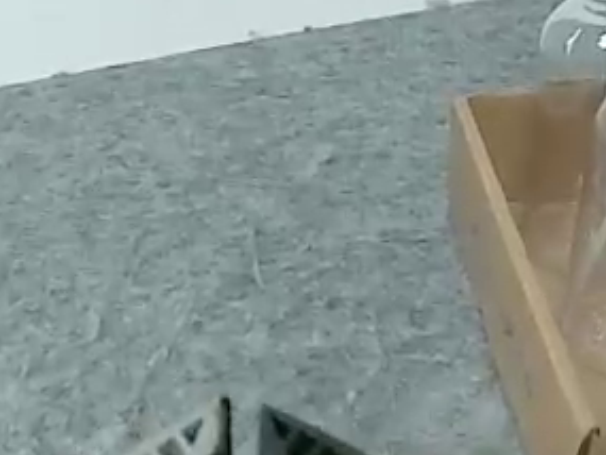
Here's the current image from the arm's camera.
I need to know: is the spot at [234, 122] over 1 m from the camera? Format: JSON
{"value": false}
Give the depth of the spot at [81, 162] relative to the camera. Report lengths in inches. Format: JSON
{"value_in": 18}
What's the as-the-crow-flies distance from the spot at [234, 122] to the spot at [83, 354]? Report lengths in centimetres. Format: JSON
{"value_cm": 16}
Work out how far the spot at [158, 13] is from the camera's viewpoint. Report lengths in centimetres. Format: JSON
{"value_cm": 52}
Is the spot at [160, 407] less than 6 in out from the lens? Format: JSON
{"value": false}
